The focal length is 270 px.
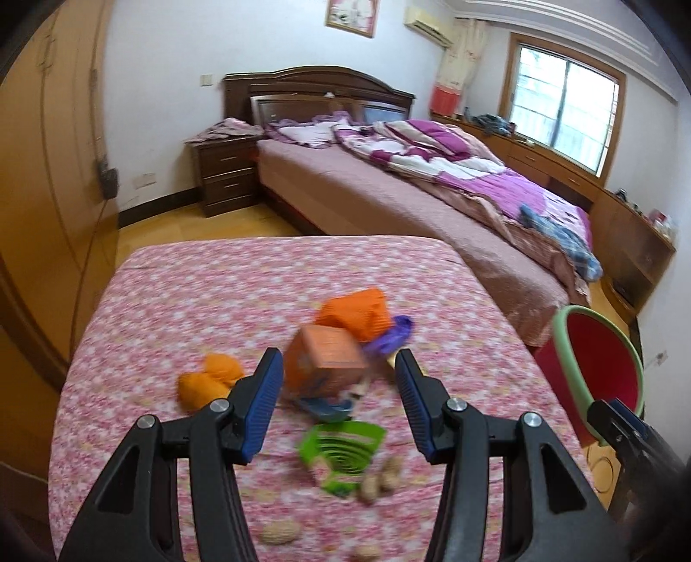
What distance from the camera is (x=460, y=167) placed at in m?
1.350

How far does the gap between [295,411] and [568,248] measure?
0.825 metres

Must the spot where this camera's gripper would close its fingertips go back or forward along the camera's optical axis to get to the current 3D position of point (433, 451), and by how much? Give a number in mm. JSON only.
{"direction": "back", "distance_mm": 67}

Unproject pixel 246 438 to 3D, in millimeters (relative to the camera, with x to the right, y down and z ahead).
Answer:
(-29, 45, 66)

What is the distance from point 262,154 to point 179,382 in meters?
1.644

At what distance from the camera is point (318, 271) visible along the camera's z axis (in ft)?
1.165

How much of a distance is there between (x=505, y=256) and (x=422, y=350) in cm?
59.6

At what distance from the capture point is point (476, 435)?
0.199 ft

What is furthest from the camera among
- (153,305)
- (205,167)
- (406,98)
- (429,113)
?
(429,113)

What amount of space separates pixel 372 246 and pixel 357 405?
0.871ft

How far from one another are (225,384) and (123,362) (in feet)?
0.444

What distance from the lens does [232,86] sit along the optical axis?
1.389 meters

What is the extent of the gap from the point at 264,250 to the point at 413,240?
0.254 m

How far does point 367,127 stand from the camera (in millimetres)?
1820

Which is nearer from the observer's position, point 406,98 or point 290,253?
point 290,253

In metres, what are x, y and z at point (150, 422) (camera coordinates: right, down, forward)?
(-0.062, 0.044, 0.060)

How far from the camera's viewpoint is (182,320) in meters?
0.262

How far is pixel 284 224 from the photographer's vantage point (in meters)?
1.578

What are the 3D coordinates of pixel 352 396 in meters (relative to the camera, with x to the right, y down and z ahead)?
(0.009, 0.097, 0.218)

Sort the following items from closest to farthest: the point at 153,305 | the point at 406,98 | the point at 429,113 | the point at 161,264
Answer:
the point at 153,305
the point at 161,264
the point at 406,98
the point at 429,113

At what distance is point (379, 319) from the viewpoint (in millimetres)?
240

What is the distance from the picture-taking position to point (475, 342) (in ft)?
0.930

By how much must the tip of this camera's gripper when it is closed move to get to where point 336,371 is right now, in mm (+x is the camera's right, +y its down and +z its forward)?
(-4, 28, 59)

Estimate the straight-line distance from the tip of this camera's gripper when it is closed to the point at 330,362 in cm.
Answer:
6.1

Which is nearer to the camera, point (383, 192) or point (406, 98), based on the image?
point (383, 192)

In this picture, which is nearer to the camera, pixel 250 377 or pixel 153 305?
pixel 250 377

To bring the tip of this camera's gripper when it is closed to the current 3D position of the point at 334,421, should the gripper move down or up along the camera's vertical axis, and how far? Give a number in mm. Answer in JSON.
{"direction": "down", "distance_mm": 73}
